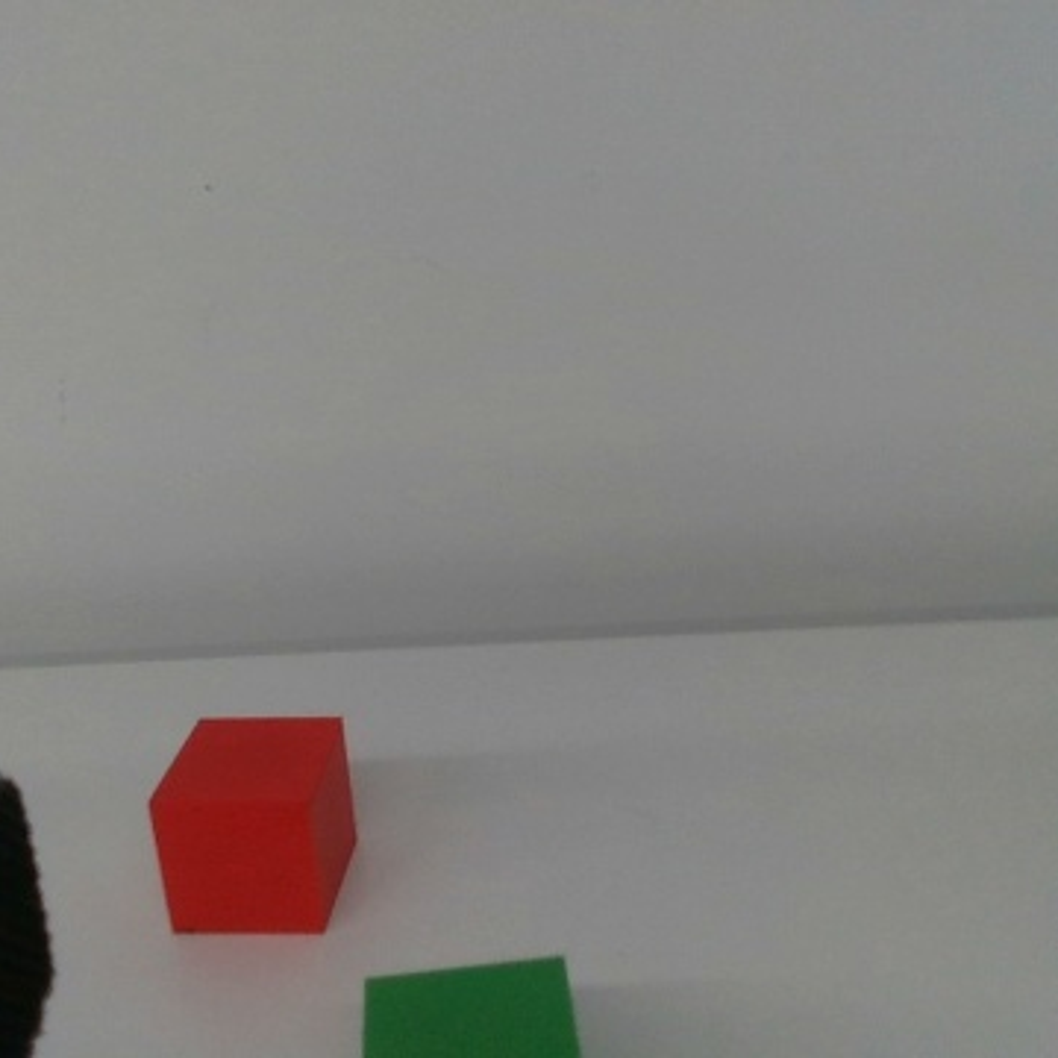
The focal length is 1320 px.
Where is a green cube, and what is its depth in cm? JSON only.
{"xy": [486, 1012], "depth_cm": 30.2}
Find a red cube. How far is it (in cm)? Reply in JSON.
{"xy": [251, 806], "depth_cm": 39.4}
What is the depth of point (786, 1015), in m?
0.369
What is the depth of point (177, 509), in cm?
65.4
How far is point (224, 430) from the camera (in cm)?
64.0
